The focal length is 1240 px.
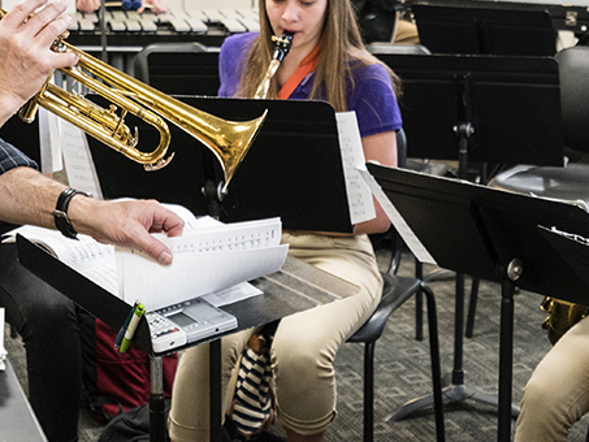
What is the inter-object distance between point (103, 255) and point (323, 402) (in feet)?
3.37

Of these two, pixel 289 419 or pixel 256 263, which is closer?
pixel 256 263

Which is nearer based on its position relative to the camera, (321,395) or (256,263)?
(256,263)

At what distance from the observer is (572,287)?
227cm

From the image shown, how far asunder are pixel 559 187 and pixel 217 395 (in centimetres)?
163

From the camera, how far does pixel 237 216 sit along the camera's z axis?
9.94 ft

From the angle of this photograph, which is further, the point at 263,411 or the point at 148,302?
the point at 263,411

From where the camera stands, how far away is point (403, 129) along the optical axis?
386cm

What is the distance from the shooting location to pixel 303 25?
3.33 m

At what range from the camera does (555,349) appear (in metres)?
2.92

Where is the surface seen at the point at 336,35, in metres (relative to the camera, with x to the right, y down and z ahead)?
(0.11, -0.50, 3.34)

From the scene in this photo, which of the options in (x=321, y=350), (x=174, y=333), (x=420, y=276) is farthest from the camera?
(x=420, y=276)

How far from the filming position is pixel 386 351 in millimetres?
4545

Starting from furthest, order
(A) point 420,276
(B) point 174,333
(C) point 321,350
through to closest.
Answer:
(A) point 420,276 → (C) point 321,350 → (B) point 174,333

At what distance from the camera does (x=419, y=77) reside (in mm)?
3922

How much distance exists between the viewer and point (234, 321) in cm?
207

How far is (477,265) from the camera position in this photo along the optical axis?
7.94 feet

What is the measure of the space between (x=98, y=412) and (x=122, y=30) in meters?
2.44

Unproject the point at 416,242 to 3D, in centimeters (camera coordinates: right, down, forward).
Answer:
(25, 4, 256)

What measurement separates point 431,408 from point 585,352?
1199 millimetres

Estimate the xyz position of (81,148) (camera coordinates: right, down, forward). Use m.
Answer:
(-0.47, -0.16, 2.71)

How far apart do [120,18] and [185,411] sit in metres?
3.40

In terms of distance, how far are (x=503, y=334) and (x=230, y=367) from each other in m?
0.89
